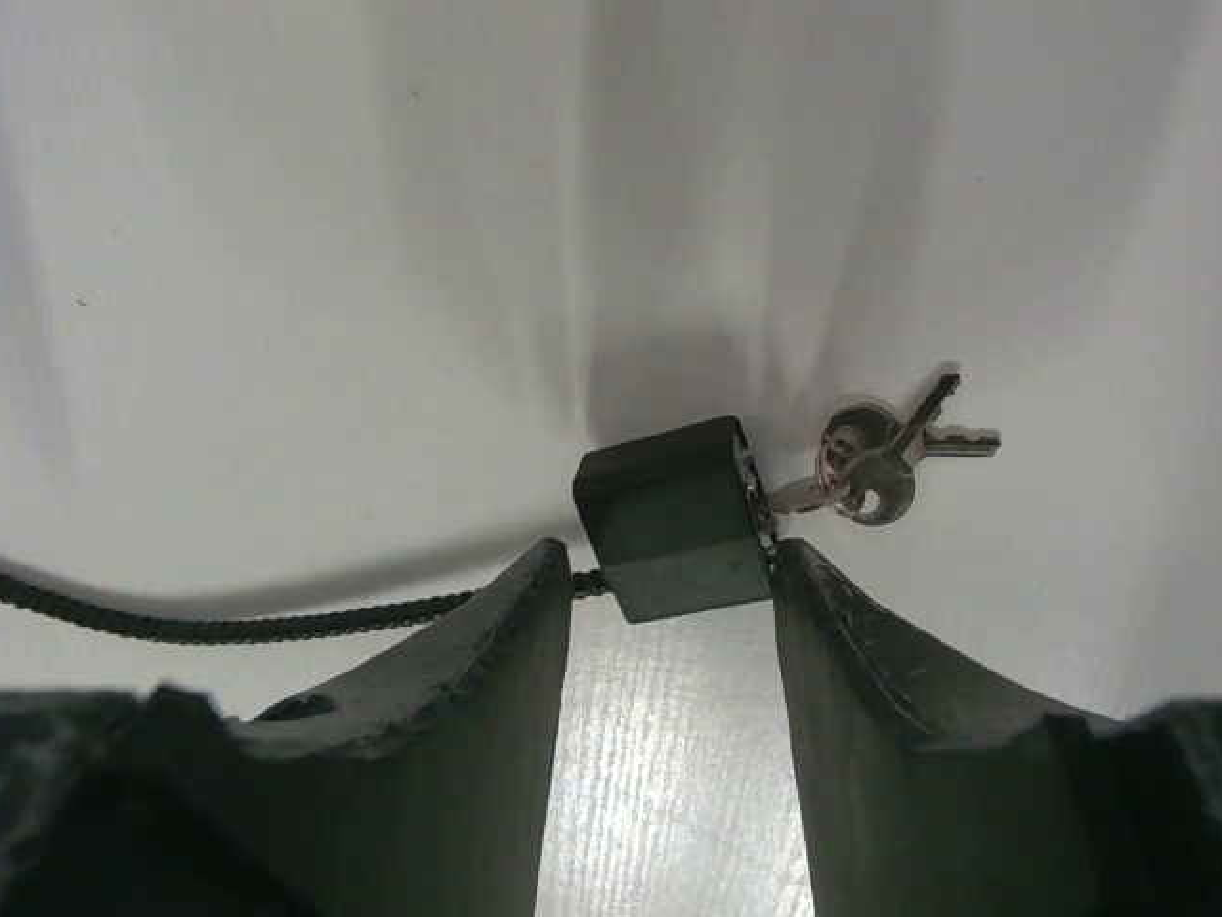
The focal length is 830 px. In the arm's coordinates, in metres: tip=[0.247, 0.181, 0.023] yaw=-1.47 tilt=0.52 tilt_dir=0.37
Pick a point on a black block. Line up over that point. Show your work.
Black block: at (669, 495)
Going straight down, the gripper lands at: (669, 557)
Error right in the picture ≈ 0.000 m
Error up in the picture ≈ 0.013 m
Picture right, in the arm's axes = (cos(yaw), sin(yaw)) = (cos(-1.47), sin(-1.47)) = (0.101, -0.995)
Picture up, in the arm's axes = (-sin(yaw), cos(yaw)) = (0.995, 0.101)
Move = error right × picture right + error up × picture up = 0.000 × (0.101, -0.995) + 0.013 × (0.995, 0.101) = (0.013, 0.001) m
Target = tip + move = (0.247, 0.181) + (0.013, 0.001) = (0.260, 0.182) m
Distance to move = √(0.013² + 0.001²) = 0.013 m
Lined up already (within 0.02 m)? 0.013 < 0.02, so yes
